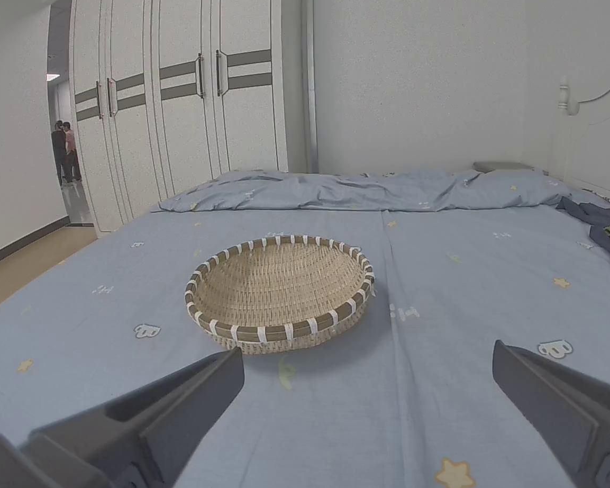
### What distance separates the spot at pixel (x=195, y=334) from the camera?
[A] 70.8 cm
[B] 41.5 cm
B

### Along the viewing direction, how far away is the spot at pixel (x=504, y=288)?
[A] 71.1 cm
[B] 125.1 cm
[C] 40.4 cm
[D] 220.3 cm
C

### How far from the camera would you say the spot at pixel (x=519, y=107) is?
[A] 141.9 cm
[B] 64.7 cm
[C] 95.8 cm
A

### How far off is the spot at pixel (x=190, y=21) from whoever took this picture?
[A] 182.3 cm
[B] 117.8 cm
B

### If I drew a straight line from the spot at pixel (x=248, y=73) to the spot at pixel (x=190, y=21), how long would it be?
[A] 47.1 cm
[B] 28.1 cm
A

### How far into the scene is the spot at pixel (x=248, y=73), counting from the camera?
[A] 125.2 cm
[B] 241.0 cm
[C] 464.0 cm
[D] 893.2 cm
A

